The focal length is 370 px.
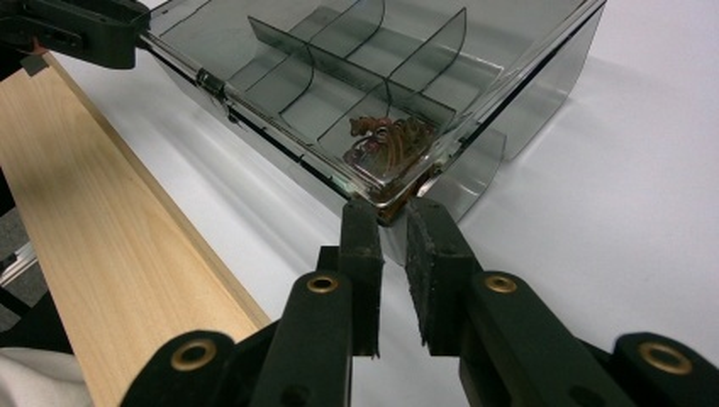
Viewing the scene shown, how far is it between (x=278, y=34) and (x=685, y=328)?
22.7 cm

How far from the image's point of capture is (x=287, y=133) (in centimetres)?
12.4

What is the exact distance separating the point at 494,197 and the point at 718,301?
0.076 metres

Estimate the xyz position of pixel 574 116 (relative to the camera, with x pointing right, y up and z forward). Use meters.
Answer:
(0.097, 0.039, 0.165)

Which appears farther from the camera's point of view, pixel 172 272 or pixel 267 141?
pixel 172 272

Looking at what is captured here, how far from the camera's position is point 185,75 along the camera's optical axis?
17.2 cm

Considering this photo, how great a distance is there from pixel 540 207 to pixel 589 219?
0.69 inches

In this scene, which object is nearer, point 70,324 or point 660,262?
point 660,262

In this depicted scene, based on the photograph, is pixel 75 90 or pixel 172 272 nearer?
pixel 172 272

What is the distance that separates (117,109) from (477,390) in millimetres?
290

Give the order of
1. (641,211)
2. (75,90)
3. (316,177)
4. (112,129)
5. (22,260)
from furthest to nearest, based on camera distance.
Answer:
1. (22,260)
2. (75,90)
3. (112,129)
4. (641,211)
5. (316,177)

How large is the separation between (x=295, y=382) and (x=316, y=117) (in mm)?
172

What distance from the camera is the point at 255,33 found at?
0.236 meters

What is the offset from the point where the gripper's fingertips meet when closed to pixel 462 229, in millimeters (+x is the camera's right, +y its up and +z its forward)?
(33, -4, 37)

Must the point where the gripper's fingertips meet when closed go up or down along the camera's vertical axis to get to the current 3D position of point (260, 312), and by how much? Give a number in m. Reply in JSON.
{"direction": "down", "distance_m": 0.039}

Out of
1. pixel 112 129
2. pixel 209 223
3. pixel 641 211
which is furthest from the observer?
pixel 112 129

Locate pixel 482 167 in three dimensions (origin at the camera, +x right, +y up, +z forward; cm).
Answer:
(4.5, 1.3, 13.5)

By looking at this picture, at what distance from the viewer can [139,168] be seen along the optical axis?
0.794 ft

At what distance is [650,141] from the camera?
15.0cm

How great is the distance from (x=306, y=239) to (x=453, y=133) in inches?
3.22

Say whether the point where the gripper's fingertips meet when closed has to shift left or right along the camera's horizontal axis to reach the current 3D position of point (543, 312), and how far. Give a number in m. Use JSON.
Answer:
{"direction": "right", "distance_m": 0.020}

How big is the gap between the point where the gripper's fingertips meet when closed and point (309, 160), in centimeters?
3.1

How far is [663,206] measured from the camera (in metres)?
0.135

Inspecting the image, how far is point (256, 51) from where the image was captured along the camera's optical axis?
9.65 inches

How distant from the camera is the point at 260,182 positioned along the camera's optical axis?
19.0 centimetres

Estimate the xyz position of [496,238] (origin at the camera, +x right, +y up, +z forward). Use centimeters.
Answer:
(5.4, -1.4, 14.4)

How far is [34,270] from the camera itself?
1.180 meters
